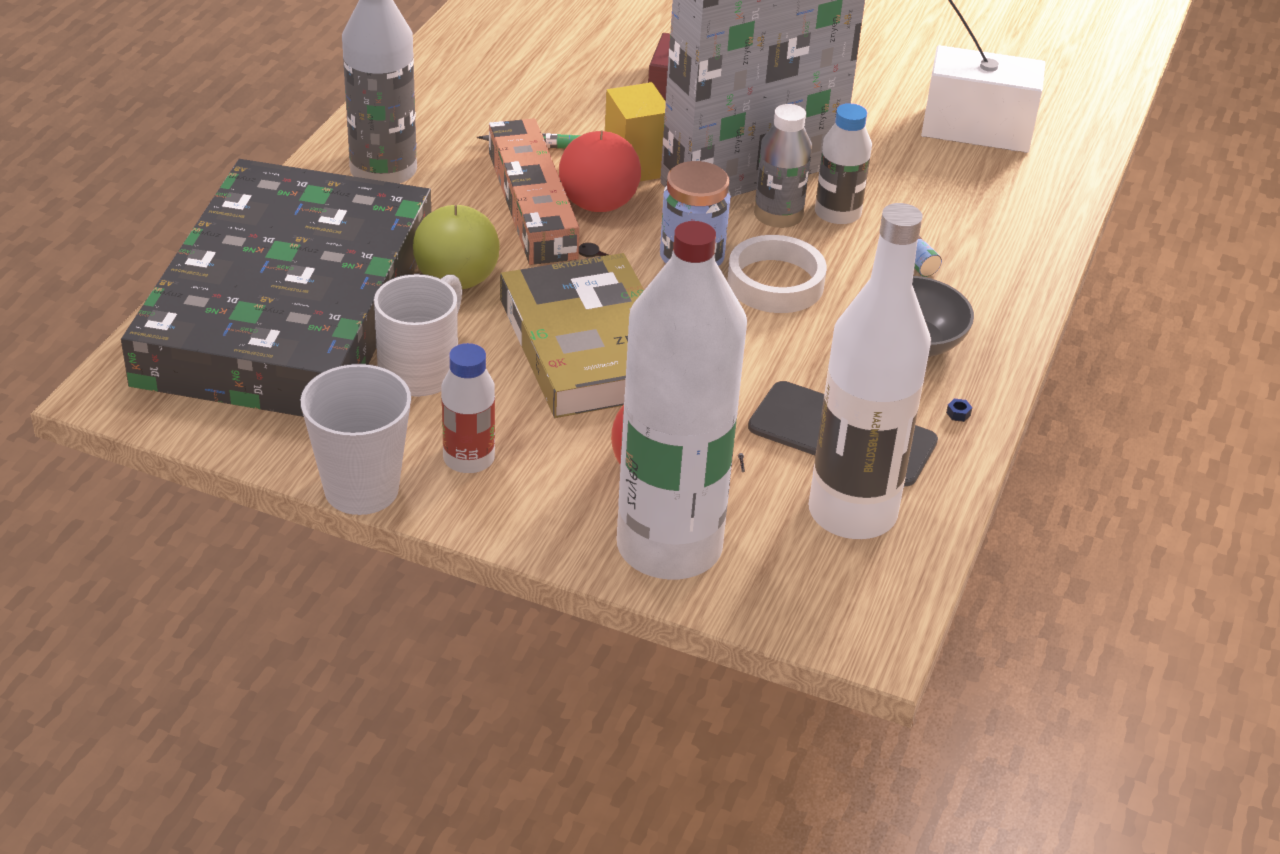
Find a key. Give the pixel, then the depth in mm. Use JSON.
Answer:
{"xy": [590, 250], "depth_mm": 1891}

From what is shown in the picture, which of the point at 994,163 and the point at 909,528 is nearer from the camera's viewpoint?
the point at 909,528

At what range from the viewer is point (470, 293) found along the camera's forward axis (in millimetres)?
1835

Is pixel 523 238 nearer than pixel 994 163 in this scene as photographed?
Yes

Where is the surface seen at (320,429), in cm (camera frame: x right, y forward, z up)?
(-25.3, 153.2, -0.2)

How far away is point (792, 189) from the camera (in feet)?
6.27

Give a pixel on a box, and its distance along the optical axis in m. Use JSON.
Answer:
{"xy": [533, 192], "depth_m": 1.897}

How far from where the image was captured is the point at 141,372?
169.3 cm

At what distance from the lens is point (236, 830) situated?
226.3 cm

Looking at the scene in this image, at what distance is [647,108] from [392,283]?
0.38 meters

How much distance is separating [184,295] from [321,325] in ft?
0.43

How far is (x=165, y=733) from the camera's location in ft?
7.76

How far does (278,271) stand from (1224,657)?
4.670ft

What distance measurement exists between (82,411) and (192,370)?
102mm

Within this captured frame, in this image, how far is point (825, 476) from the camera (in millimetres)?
1584

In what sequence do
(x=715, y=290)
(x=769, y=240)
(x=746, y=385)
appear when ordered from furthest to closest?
(x=769, y=240) > (x=746, y=385) > (x=715, y=290)

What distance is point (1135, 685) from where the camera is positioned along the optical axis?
8.208 feet

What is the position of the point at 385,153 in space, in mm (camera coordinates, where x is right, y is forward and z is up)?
(-254, 1936, 273)

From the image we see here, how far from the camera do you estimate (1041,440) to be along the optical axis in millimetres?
2857
